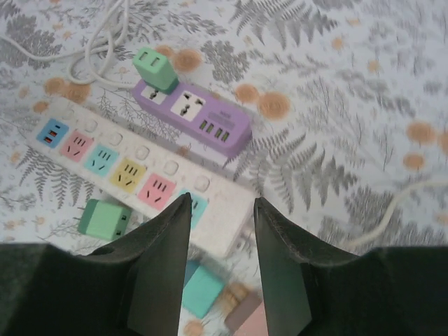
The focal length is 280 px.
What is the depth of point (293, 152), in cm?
33.5
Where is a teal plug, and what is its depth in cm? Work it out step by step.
Position in the image: (152, 66)
Opposite edges: (138, 52), (174, 88)
Span in pixels = √((174 - 138)² + (88 - 52)²) = 51 px
Actual span ≈ 5.7 cm
Depth = focal length × actual span / span in pixels = 280 × 5.7 / 51 = 31.3 cm
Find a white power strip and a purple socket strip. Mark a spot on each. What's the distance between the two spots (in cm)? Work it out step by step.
White power strip: at (136, 171), depth ≈ 32.0 cm
Purple socket strip: at (208, 119), depth ≈ 33.0 cm
Difference in the image plane ≈ 10.4 cm
Depth difference = 33.0 - 32.0 = 1.0 cm
Distance = √(difference in the image plane² + depth difference²) = √(10.4² + 1.0²) = 10.4 cm
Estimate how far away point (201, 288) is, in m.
0.273
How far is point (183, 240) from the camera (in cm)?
11.8
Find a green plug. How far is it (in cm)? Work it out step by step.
Position in the image: (105, 220)
Opposite edges: (83, 214), (126, 227)
Span in pixels = √((126 - 83)² + (227 - 214)²) = 45 px
Actual span ≈ 5.0 cm
Depth = focal length × actual span / span in pixels = 280 × 5.0 / 45 = 31.1 cm
